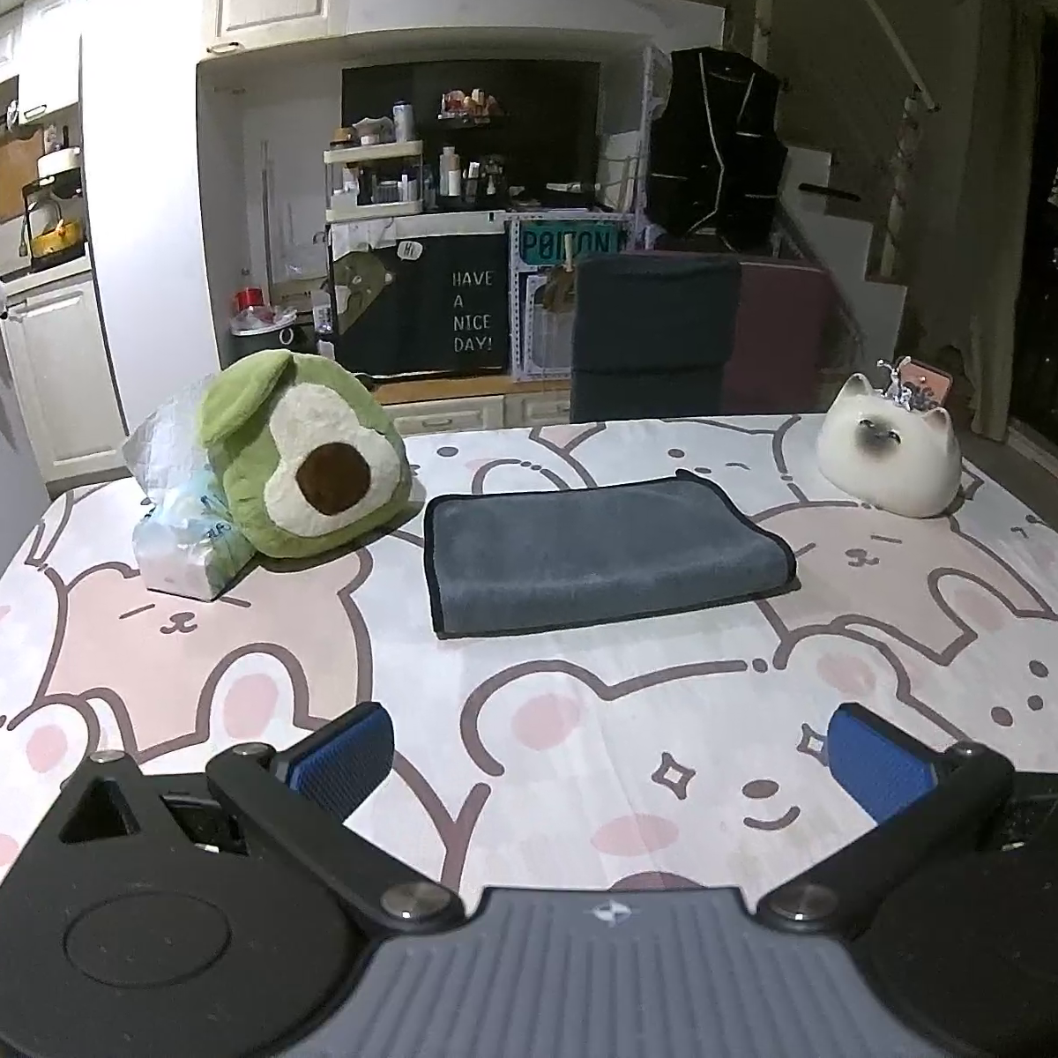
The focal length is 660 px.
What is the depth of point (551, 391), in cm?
228.6
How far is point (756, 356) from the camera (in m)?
2.123
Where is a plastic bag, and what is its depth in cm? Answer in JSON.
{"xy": [188, 546], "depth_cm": 46.6}
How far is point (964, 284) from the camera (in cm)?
271.8
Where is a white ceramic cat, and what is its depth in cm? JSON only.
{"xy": [888, 455], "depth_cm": 65.1}
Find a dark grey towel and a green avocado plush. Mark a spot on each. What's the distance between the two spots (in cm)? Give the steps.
Dark grey towel: at (511, 562), depth ≈ 54.3 cm
Green avocado plush: at (305, 455), depth ≈ 51.8 cm
Difference in the image plane ≈ 20.1 cm
Depth difference = 54.3 - 51.8 = 2.5 cm
Straight-line distance = √(difference in the image plane² + depth difference²) = √(20.1² + 2.5²) = 20.3 cm
